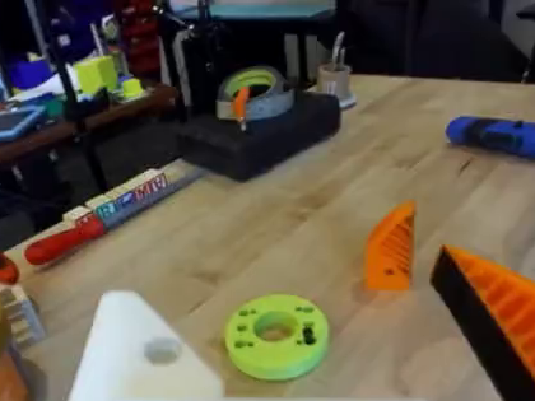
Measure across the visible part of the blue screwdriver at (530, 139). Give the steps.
True size ≈ 4.6 cm
Edge pixels: (528, 159), (532, 123)
Size in pixels = √((532 - 528)² + (159 - 123)²) = 36 px
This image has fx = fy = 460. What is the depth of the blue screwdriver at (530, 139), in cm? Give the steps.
Distance = focal length · true size / size in pixels = 460 · 4.6 / 36 = 58.8 cm
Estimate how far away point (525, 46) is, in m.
1.955
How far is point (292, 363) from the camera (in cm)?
37.0
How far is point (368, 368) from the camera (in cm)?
37.4
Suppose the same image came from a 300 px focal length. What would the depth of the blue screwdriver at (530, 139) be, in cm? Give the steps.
Distance = focal length · true size / size in pixels = 300 · 4.6 / 36 = 38.3 cm
